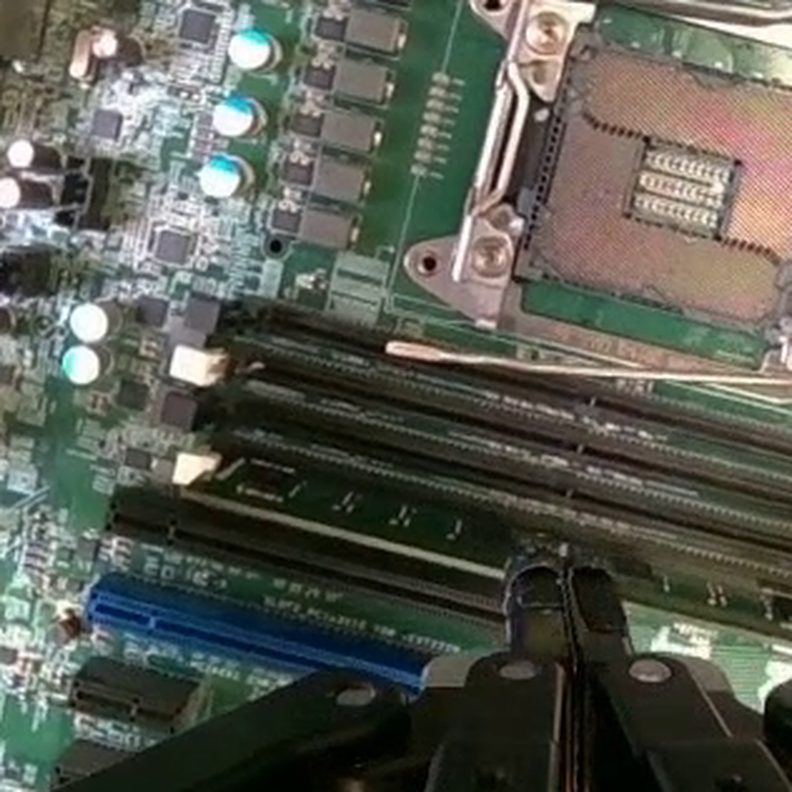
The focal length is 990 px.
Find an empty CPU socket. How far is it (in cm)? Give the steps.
Position in the image: (677, 184)
Opposite edges: (657, 303), (709, 73)
Size in the image = sqrt((709 - 657)^2 + (303 - 73)^2) = 236 px
Real size ≈ 4.8 cm
Distance from the camera = focal length * real size / size in the image = 990 * 4.8 / 236 = 20.1 cm
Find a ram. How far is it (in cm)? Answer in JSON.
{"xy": [374, 510], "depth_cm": 19.5}
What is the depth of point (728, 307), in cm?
20.3
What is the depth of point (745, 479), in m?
0.206
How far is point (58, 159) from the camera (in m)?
0.206
